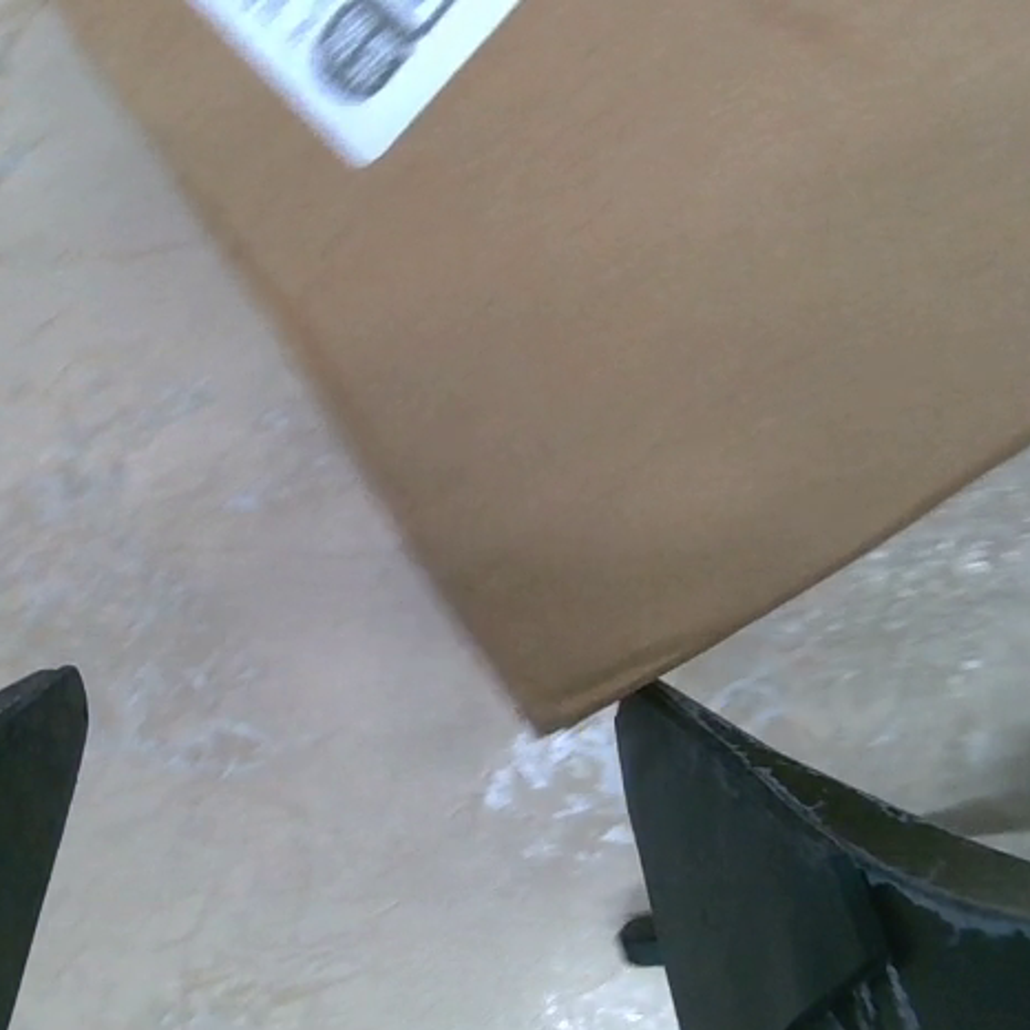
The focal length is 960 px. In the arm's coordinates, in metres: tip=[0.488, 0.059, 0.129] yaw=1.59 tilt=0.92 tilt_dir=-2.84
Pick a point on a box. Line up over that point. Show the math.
Box: pixel (699, 264)
Going straight down, the gripper lands at: (507, 640)
Offset right in the image ~ 0.052 m
Offset up in the image ~ 0.056 m
Image right, in the arm's axes = (cos(yaw), sin(yaw)) = (cos(1.59), sin(1.59)) = (-0.019, 1.000)
Image up, in the arm's axes = (-sin(yaw), cos(yaw)) = (-1.000, -0.019)
Move = offset right * image right + offset up * image up = 0.052 * (-0.019, 1.000) + 0.056 * (-1.000, -0.019) = (-0.057, 0.051) m
New position = tip + move = (0.488, 0.059) + (-0.057, 0.051) = (0.431, 0.110) m
Distance to move = sqrt((-0.057)**2 + 0.051**2) = 0.076 m
Lined up before the move (within 0.02 m)? 0.076 >= 0.02, so no
